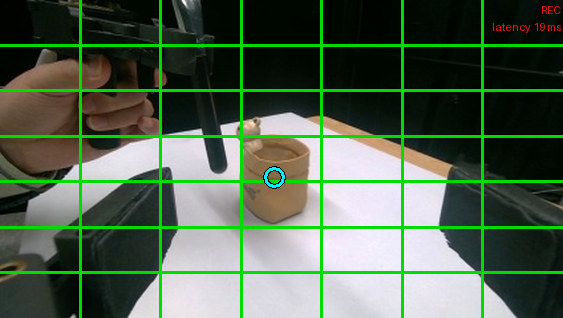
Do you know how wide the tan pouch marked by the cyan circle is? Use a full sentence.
The tan pouch marked by the cyan circle has a width of 8 centimetres.
